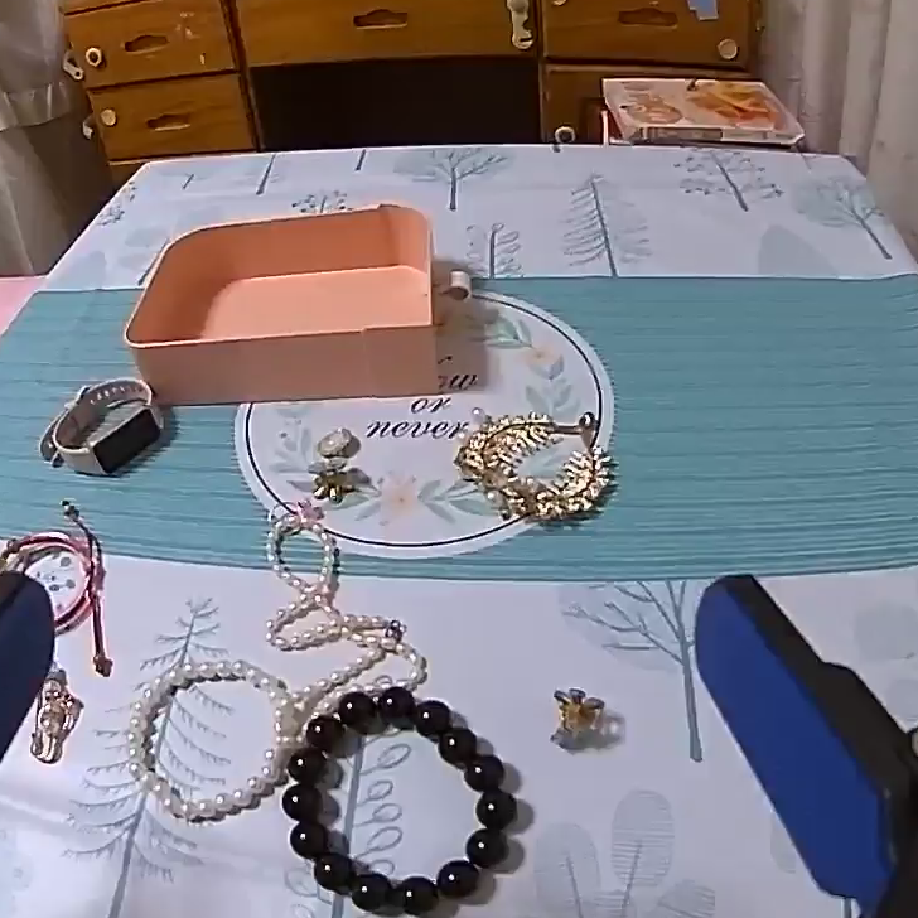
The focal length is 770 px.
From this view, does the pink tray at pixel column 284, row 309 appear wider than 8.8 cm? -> Yes
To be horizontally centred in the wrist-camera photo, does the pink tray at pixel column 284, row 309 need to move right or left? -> right
